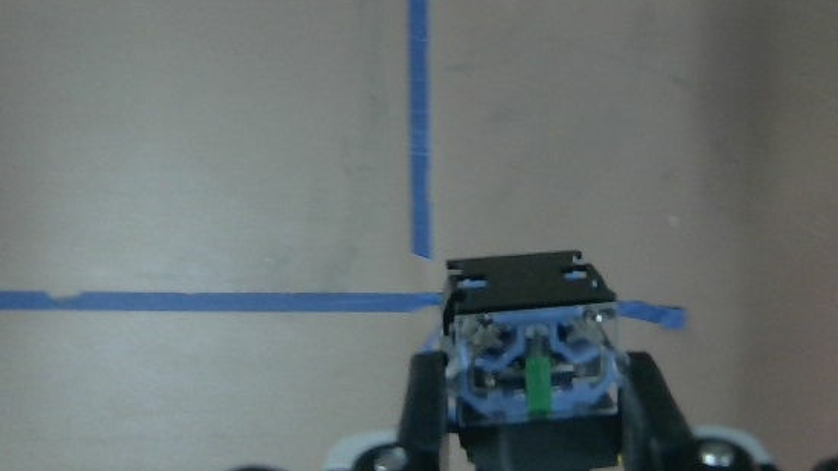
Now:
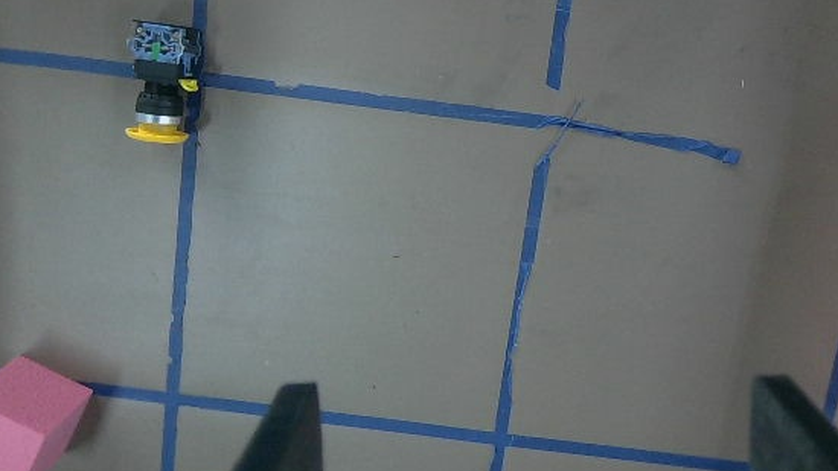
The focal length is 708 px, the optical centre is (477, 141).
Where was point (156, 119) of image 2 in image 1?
out of view
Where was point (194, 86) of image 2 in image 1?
out of view
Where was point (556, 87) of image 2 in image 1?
[427, 255]
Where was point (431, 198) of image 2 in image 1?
[281, 421]
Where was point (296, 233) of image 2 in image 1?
out of view
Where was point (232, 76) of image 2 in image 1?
out of view
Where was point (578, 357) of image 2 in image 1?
out of view
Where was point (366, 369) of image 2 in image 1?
out of view
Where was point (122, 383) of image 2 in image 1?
out of view
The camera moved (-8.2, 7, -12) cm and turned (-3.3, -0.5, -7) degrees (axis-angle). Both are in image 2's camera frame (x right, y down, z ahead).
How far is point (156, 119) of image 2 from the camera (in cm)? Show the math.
Match in image 1: out of view, so can't triangulate
Depth ≈ 45.8 cm
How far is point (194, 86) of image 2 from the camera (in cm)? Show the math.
Match in image 1: out of view, so can't triangulate
Depth ≈ 46.4 cm
